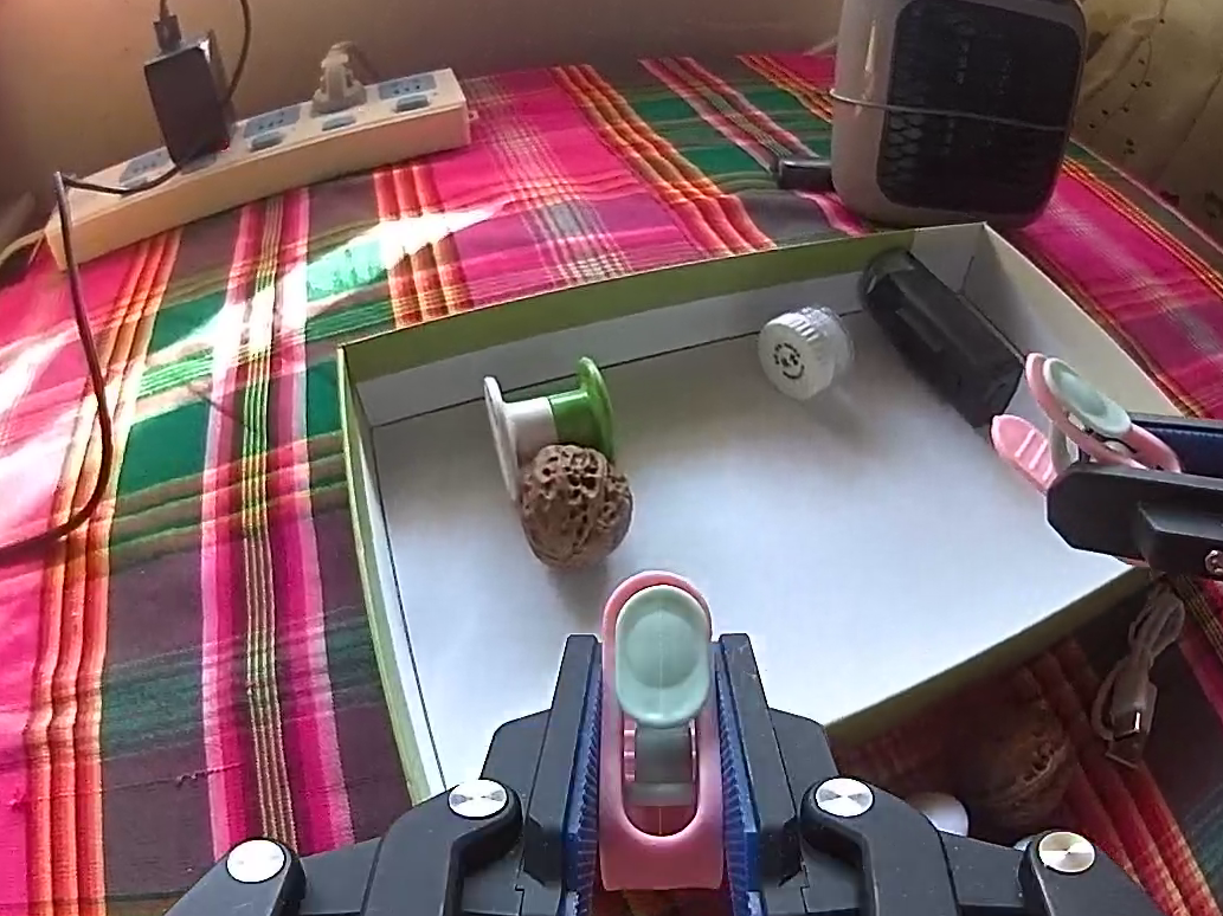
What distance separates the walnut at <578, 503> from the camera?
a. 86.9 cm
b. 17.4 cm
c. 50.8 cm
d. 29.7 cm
b

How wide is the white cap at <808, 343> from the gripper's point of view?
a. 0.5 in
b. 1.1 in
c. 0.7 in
b

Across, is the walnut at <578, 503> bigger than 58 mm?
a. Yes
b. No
b

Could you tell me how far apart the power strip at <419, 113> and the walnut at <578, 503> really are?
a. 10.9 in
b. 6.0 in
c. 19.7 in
a

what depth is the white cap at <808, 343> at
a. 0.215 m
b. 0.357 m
a

